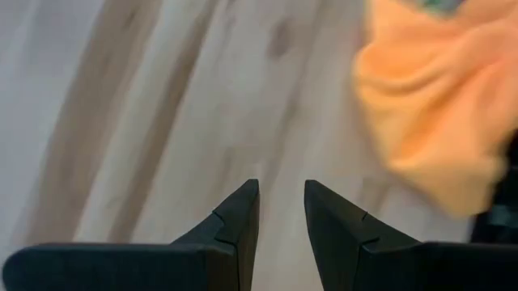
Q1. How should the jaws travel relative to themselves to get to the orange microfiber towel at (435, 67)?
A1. 115 millimetres right / 46 millimetres up / 99 millimetres forward

